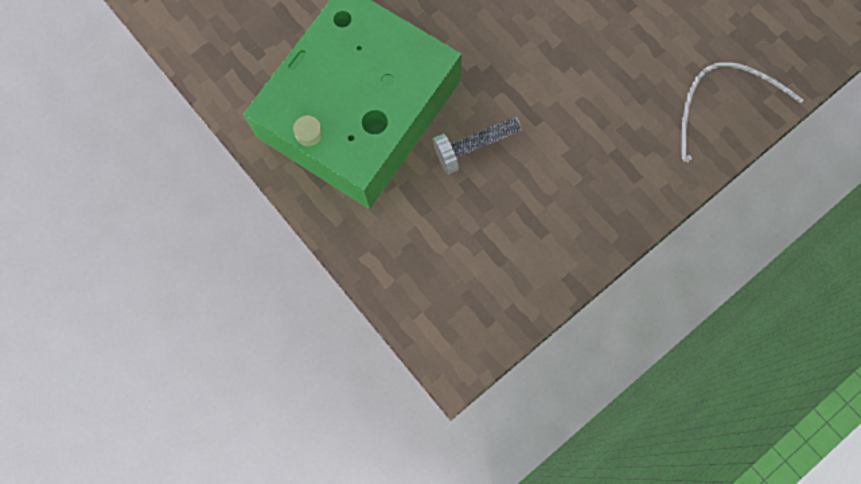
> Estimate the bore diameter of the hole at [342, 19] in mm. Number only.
23
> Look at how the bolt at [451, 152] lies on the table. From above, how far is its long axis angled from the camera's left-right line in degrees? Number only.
23
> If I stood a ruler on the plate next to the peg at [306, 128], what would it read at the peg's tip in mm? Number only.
16
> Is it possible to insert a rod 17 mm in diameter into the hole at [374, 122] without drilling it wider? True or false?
True
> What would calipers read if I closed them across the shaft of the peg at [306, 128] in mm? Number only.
31
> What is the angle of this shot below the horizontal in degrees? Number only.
75
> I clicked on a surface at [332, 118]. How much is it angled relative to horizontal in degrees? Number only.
0
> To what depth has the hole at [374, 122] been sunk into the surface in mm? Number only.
38
